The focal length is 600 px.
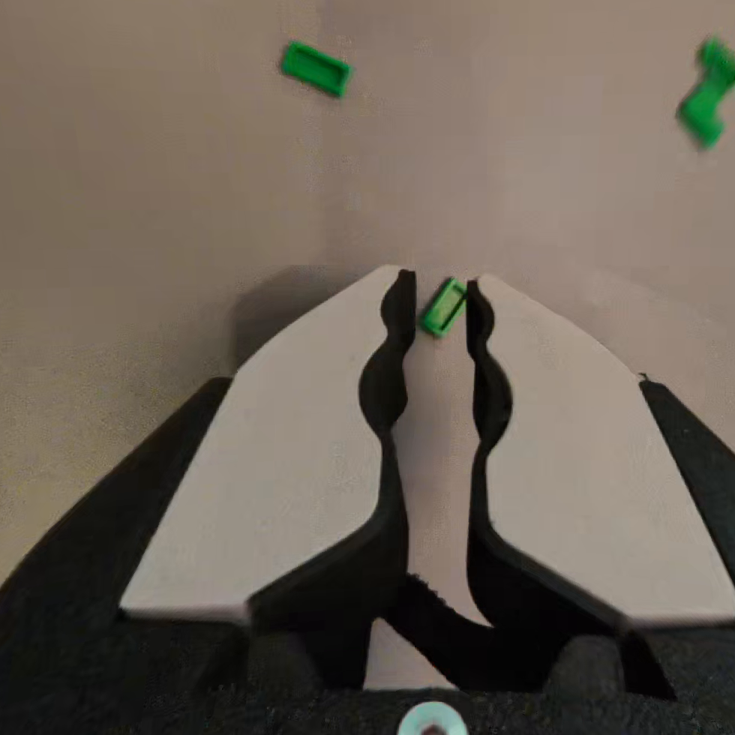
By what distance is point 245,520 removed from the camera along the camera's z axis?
7.6 cm

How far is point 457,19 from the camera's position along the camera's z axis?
15.7cm

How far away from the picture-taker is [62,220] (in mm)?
146

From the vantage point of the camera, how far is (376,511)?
7.5 centimetres

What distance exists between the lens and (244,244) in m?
0.154

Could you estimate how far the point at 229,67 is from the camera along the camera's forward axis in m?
0.148

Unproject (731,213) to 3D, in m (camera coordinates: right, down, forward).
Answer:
(0.119, -0.050, 0.180)

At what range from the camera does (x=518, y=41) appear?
16.1 cm

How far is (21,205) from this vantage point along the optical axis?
0.471 feet

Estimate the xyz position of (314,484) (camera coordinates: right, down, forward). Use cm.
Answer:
(-0.6, 1.4, 7.9)

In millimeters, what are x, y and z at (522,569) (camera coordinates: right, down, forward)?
(18, 22, 68)

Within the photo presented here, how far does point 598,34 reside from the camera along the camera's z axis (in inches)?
6.50
